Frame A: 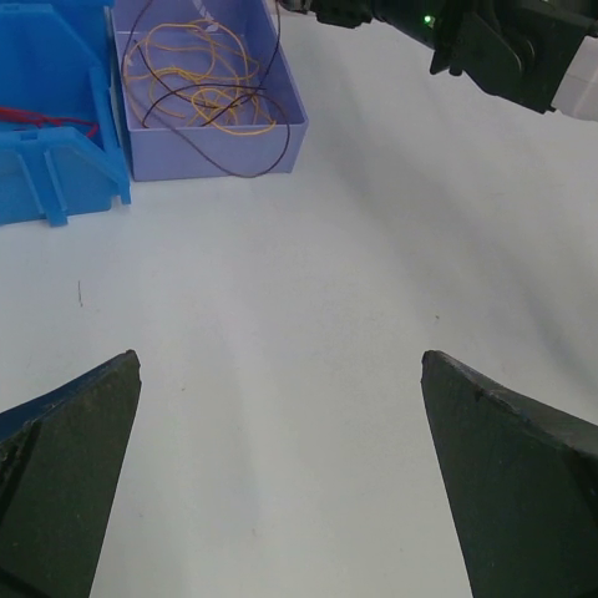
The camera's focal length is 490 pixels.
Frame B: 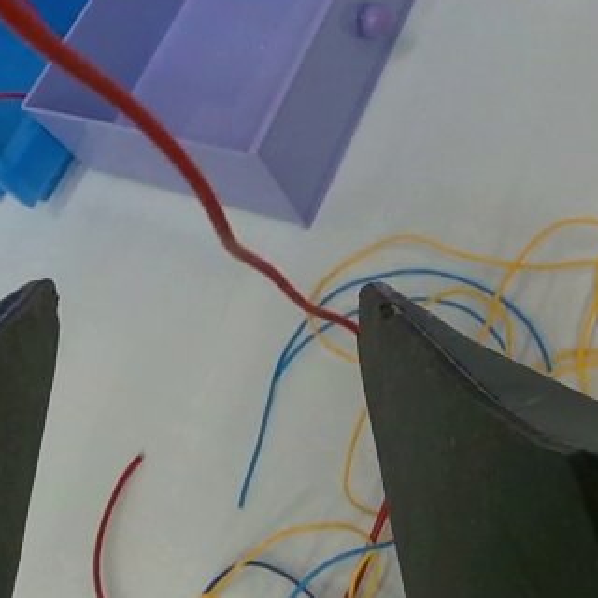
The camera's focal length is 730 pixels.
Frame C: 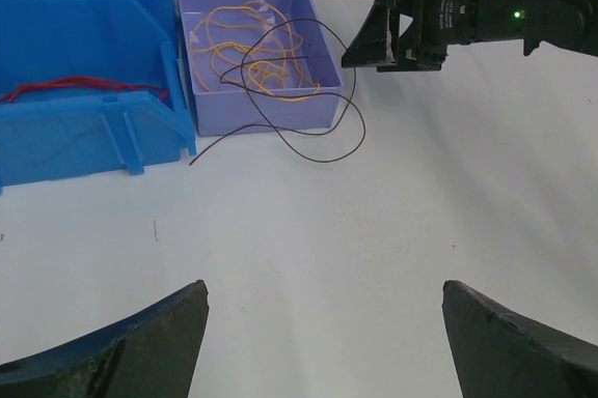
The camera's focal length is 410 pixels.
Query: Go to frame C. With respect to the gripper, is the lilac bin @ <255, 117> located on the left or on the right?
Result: Left, no doubt.
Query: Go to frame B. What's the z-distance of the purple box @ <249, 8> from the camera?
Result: The camera is 48.0 centimeters from the purple box @ <249, 8>.
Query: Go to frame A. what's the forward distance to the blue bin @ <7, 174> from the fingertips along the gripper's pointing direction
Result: 23.1 centimeters ahead.
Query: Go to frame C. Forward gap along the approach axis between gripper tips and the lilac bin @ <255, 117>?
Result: 32.9 centimeters from the fingertips.
